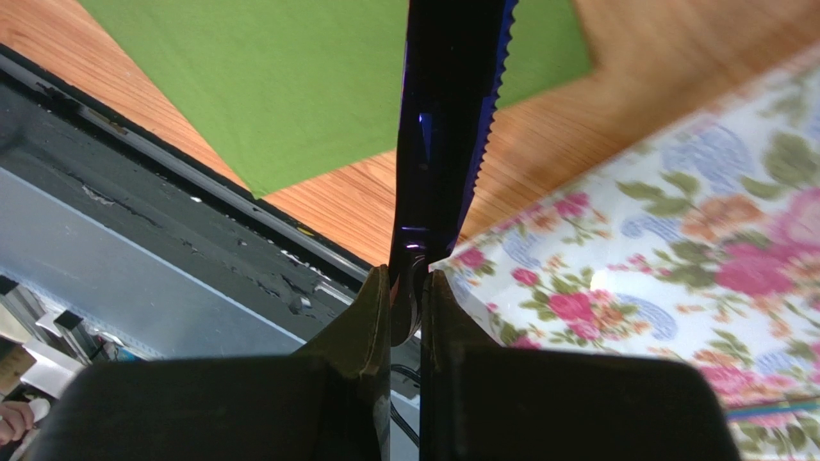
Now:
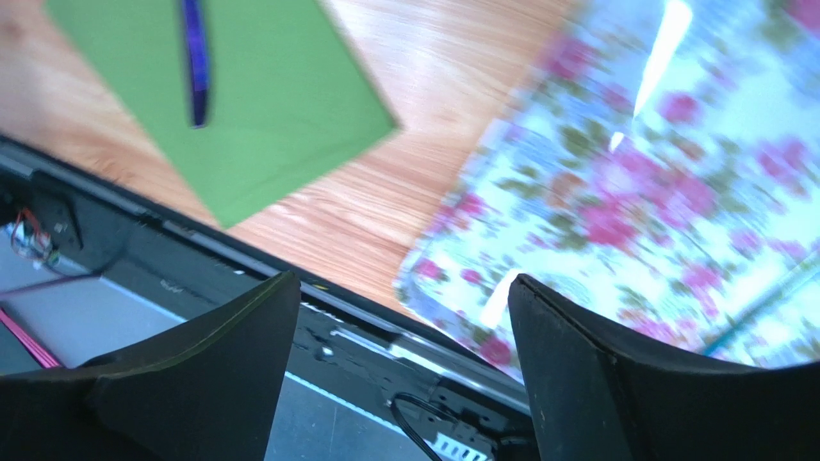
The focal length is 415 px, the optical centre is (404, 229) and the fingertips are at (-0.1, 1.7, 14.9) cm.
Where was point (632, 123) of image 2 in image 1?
out of view
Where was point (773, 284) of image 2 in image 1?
out of view
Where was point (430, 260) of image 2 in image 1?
[480, 250]
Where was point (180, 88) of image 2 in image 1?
out of view
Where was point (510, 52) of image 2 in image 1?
out of view
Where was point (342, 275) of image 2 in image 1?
[345, 235]
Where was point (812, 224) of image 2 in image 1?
out of view
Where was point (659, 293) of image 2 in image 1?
[768, 348]
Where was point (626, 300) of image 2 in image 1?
[718, 345]
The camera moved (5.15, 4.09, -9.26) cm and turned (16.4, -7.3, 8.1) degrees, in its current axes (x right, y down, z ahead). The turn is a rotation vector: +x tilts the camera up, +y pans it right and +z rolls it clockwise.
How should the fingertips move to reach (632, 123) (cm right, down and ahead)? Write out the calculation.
Match in image 1: out of view, so can't triangulate
Depth by eye ~ 19.7 cm
Right of the camera = (x - centre x) * depth / focal length = (632 - 404) * 19.7 / 415 = 10.8 cm
Down from the camera = (y - centre y) * depth / focal length = (123 - 229) * 19.7 / 415 = -5.0 cm
From the fingertips = (right, down, depth) - fingertips = (10.8, -5.0, 19.7) - (-0.1, 1.7, 14.9) = (10.9, -6.7, 4.8) cm
Between the fingers? no
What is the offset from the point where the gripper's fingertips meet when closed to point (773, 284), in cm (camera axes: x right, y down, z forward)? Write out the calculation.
Match in image 1: out of view, so can't triangulate
Depth by eye ~ 21.4 cm
Right of the camera ~ 19.3 cm
Down from the camera ~ 2.9 cm
From the fingertips = (right, down, depth) - fingertips = (19.3, 2.9, 21.4) - (-0.1, 1.7, 14.9) = (19.4, 1.2, 6.5) cm
Between the fingers? no
